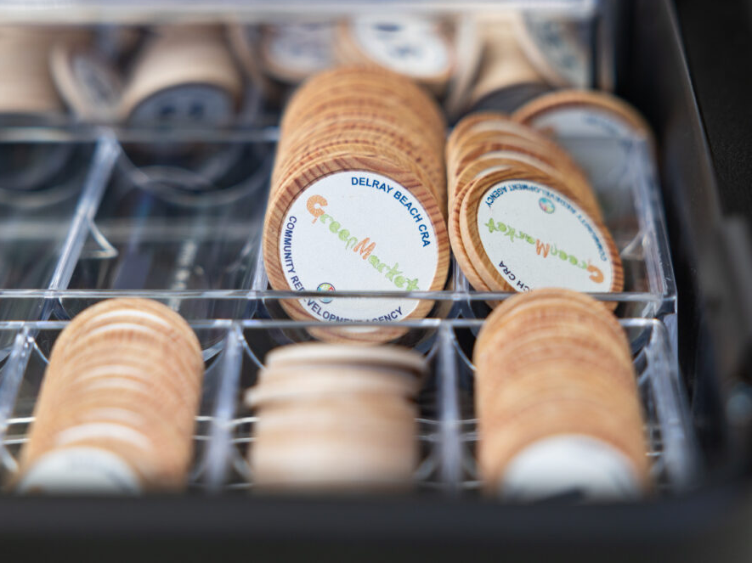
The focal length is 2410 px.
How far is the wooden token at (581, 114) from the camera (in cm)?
54.1
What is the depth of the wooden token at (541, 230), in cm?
50.1
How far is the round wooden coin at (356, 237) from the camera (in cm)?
49.8
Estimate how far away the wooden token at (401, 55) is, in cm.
55.9
